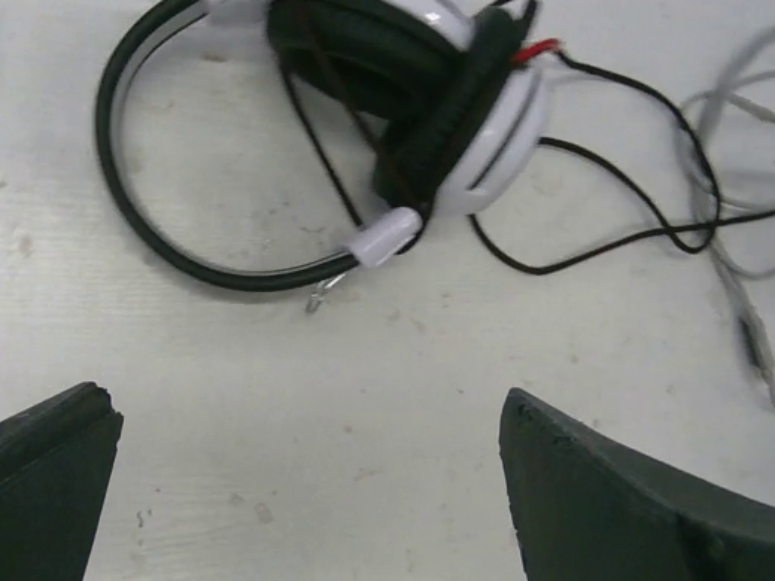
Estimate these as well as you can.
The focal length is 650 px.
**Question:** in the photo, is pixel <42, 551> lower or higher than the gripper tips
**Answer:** Lower.

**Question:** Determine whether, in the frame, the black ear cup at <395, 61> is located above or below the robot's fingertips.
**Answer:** Above.

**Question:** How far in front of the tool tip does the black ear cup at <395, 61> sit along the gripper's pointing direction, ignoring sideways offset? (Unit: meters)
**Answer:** 0.176 meters.

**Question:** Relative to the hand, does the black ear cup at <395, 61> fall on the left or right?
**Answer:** Right.

